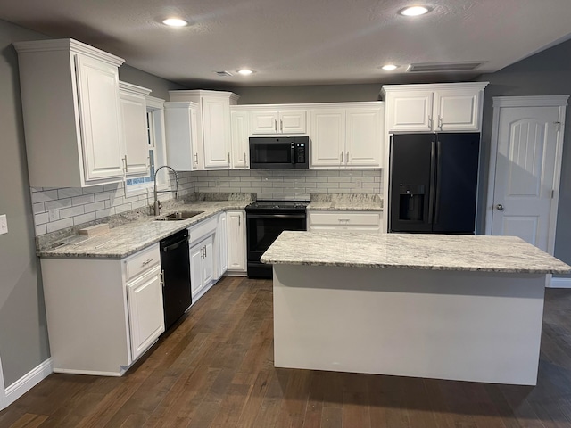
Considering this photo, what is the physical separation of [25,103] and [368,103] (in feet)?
11.4

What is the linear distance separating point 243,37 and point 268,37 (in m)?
0.18

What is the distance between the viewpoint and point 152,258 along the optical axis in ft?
10.1

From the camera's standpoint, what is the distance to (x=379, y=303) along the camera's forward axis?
107 inches

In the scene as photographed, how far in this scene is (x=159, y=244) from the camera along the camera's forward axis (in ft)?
10.5

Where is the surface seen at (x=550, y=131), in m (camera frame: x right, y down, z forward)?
(2.88, -0.90, 4.42)

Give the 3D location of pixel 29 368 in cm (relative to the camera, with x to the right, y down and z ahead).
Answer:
(-169, 102, 269)

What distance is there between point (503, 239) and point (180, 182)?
359 centimetres

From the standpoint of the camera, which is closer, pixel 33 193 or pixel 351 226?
pixel 33 193

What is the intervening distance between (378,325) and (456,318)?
0.50 metres

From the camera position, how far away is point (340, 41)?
3.05 meters

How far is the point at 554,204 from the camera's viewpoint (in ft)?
14.8

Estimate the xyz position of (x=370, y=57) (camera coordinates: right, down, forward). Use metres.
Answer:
(0.76, -1.39, 3.61)

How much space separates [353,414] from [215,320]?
5.63 ft

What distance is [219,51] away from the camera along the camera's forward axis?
3326 millimetres

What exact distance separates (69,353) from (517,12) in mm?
3653

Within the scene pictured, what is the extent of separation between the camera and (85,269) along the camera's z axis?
2.73 meters

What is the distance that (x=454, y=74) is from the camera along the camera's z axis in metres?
4.45

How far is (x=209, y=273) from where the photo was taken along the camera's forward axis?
441cm

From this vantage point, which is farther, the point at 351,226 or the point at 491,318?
the point at 351,226
